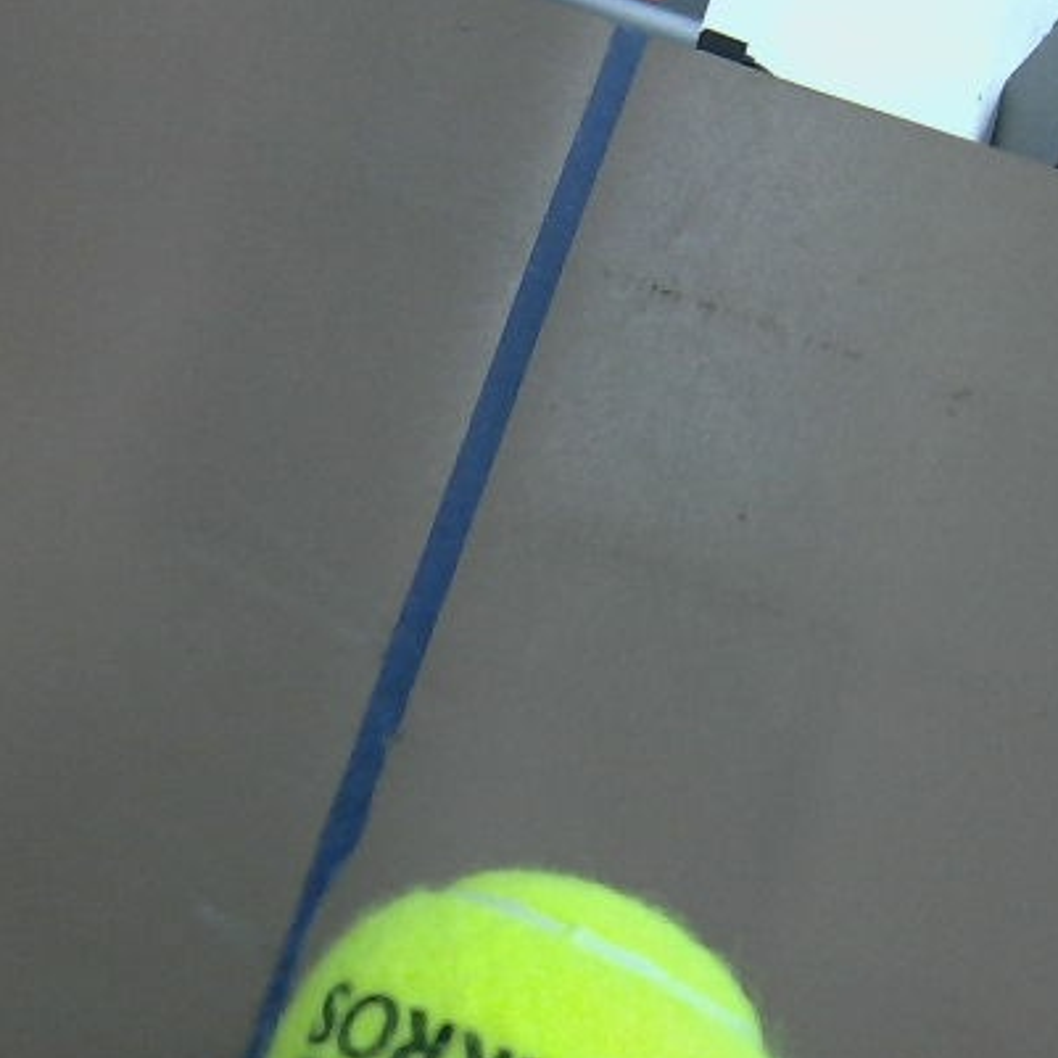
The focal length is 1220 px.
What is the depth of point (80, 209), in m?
0.356
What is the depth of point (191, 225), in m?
0.356
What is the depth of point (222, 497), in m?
0.341
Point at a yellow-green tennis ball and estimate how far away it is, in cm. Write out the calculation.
Location: (515, 1019)
Endpoints: (280, 1023), (758, 1023)
Apparent size = 758 - 280 = 478 px
True size ~ 6.3 cm
Depth = focal length * true size / apparent size = 1220 * 6.3 / 478 = 16.1 cm
